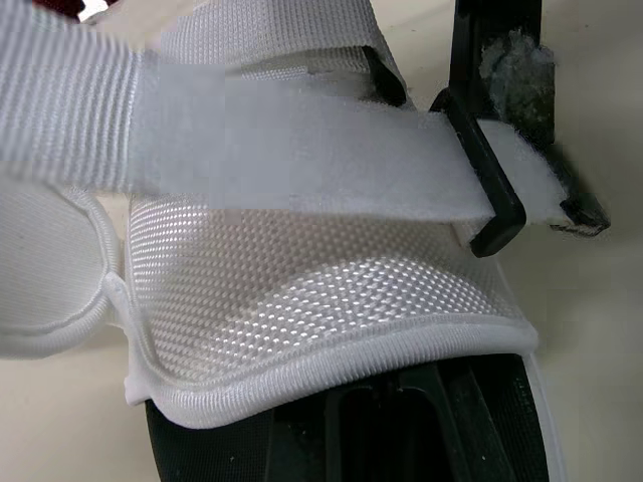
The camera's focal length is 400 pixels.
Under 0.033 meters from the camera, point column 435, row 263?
nope
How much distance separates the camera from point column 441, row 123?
0.079 meters
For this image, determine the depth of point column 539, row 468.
0.078 meters
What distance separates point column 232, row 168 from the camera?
0.062 meters
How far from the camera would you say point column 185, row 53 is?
0.083 meters
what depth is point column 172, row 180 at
0.060 meters
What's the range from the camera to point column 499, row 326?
0.072 meters
